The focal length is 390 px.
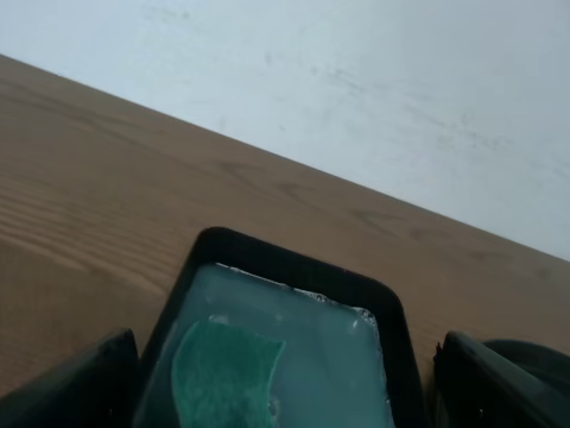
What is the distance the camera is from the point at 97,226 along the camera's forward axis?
1.105ft

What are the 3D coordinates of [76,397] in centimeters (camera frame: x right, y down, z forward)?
(-3.8, 3.4, 7.0)

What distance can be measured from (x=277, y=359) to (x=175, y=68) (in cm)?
43.2

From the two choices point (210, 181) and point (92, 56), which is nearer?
point (210, 181)

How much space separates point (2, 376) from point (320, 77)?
47.7 cm

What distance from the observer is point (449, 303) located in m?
0.442

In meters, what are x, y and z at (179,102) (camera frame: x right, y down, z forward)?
(-0.153, -0.161, 0.561)

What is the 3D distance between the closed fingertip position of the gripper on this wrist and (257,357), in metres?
0.168

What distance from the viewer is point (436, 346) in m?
0.371

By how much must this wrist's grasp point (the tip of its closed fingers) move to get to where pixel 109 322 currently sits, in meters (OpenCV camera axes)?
(-0.121, 0.042, 0.172)

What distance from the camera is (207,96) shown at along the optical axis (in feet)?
1.825

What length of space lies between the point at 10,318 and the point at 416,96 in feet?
1.746

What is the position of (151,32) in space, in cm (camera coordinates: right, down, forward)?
(-17.8, -24.1, 51.3)

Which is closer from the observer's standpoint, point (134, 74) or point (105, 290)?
point (105, 290)

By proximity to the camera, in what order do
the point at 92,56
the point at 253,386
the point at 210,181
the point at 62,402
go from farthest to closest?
the point at 92,56, the point at 210,181, the point at 253,386, the point at 62,402

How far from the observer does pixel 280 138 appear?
0.587m

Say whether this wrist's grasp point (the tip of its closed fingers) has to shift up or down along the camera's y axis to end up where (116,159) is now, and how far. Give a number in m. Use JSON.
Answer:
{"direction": "up", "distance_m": 0.094}

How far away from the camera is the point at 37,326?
0.808 ft

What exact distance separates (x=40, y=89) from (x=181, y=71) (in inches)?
7.05

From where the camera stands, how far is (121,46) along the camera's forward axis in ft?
1.715

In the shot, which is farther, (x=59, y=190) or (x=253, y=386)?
(x=59, y=190)

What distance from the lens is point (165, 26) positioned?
50.8cm

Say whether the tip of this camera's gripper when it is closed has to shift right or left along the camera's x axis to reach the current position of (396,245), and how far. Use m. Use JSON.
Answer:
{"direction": "right", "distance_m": 0.146}

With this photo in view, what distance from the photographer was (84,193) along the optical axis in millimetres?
366

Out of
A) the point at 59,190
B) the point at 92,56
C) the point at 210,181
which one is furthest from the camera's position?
the point at 92,56

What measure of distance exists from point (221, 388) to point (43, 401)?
179 millimetres

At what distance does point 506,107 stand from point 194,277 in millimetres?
513
